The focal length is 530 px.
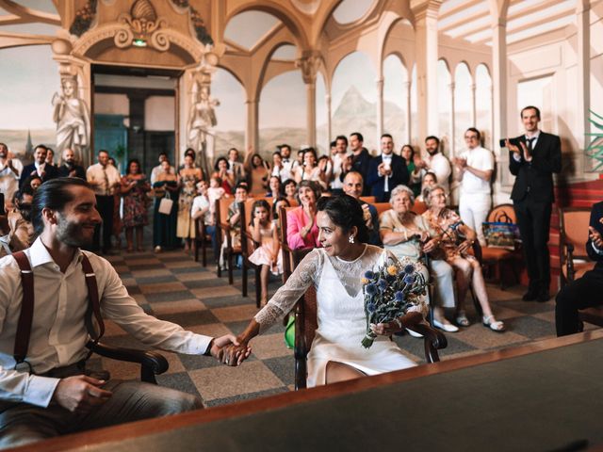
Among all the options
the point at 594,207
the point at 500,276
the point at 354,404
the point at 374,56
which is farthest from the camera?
the point at 374,56

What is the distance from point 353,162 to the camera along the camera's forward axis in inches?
279

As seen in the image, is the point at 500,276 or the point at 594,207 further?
the point at 500,276

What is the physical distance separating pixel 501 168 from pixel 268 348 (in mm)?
3928

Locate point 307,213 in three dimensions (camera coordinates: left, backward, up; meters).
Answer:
(-0.05, -4.62, 0.11)

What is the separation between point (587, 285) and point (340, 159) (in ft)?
15.3

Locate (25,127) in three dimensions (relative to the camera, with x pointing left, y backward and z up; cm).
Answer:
(490, -938, 175)

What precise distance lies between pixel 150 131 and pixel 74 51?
5748 millimetres

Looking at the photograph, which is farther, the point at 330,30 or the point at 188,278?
the point at 330,30

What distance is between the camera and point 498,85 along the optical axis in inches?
249

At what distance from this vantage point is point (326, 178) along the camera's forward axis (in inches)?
286

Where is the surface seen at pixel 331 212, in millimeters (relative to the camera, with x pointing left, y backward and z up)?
(-127, -2256, 58)

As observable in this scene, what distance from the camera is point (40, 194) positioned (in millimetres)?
1766

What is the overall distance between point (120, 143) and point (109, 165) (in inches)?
263

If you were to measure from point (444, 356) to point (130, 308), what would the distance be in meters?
2.37

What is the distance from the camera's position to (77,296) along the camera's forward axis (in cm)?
177

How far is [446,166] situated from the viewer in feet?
22.8

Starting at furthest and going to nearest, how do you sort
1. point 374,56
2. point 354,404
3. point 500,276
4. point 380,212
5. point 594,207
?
point 374,56
point 500,276
point 380,212
point 594,207
point 354,404

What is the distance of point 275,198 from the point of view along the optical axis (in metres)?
6.38

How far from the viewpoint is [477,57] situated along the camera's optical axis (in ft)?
22.4

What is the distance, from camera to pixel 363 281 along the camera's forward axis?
1.90m

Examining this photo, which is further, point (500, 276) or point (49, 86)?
point (49, 86)

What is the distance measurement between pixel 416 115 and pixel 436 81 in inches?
24.9
